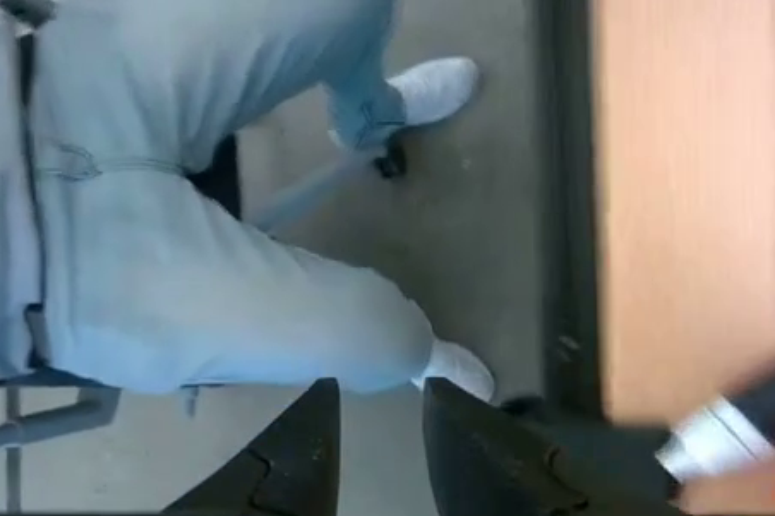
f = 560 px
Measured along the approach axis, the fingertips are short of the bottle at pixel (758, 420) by 0.026 m.
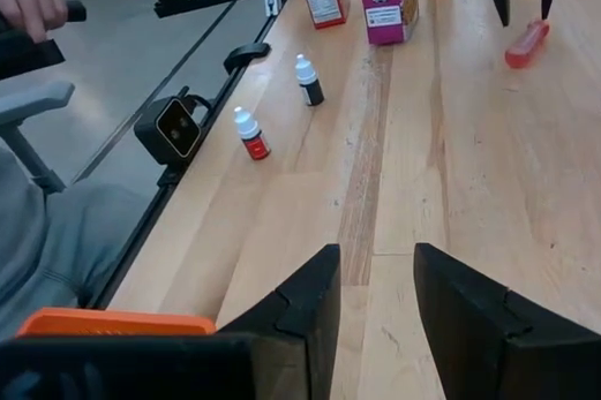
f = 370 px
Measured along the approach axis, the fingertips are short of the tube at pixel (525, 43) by 0.258 m.
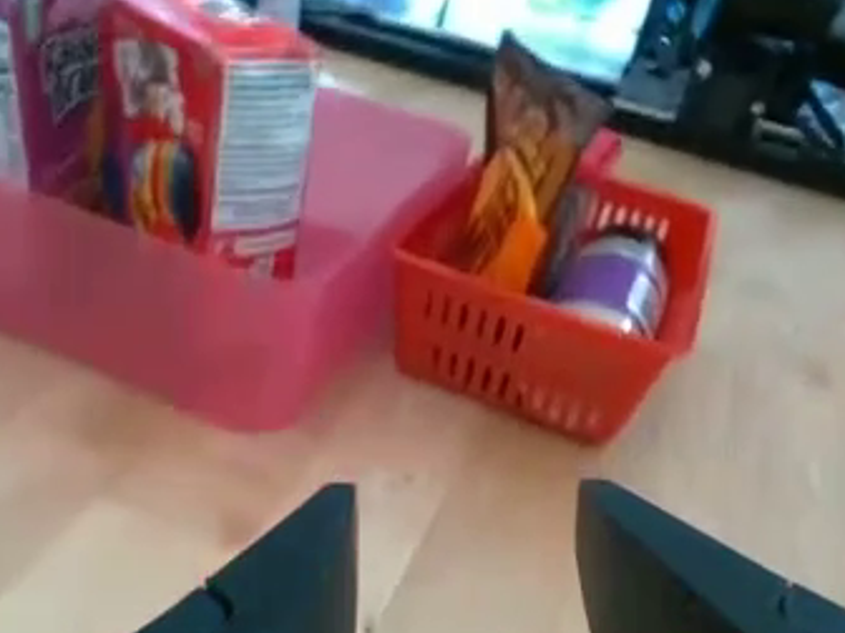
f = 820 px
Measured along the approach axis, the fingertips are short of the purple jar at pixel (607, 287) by 0.216 m.
